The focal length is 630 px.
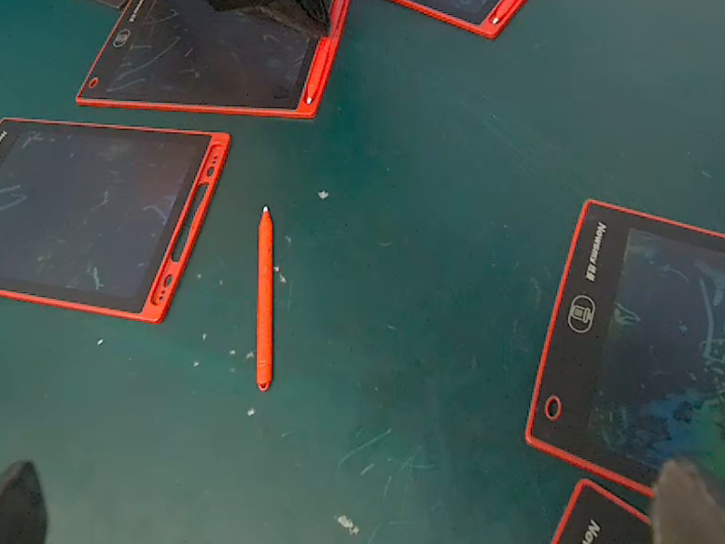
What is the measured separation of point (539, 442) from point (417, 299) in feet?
0.325

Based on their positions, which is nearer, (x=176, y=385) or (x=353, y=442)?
(x=353, y=442)

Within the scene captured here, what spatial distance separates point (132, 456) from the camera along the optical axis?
0.385 meters

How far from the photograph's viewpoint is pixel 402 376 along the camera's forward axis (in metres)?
0.379

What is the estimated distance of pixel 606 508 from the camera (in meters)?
0.337

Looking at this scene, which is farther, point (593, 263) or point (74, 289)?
point (74, 289)

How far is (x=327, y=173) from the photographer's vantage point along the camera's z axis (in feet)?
1.479

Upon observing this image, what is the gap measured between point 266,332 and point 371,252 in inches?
3.25

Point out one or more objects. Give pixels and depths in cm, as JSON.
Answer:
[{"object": "loose stylus", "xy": [264, 298], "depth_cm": 41.4}, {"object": "green mat", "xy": [698, 109], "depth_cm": 42.3}]

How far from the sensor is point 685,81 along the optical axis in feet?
1.427

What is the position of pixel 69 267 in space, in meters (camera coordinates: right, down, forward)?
(-0.211, -0.005, 0.449)

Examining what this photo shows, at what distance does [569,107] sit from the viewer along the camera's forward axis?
0.441 metres

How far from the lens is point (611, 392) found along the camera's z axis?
358 mm

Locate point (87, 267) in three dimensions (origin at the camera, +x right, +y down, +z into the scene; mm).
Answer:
(-197, -5, 446)

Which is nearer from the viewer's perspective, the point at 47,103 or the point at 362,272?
the point at 362,272

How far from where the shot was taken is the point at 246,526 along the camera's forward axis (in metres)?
0.360

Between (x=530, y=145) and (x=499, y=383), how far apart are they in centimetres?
15.7

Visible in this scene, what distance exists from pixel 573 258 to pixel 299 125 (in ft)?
0.710
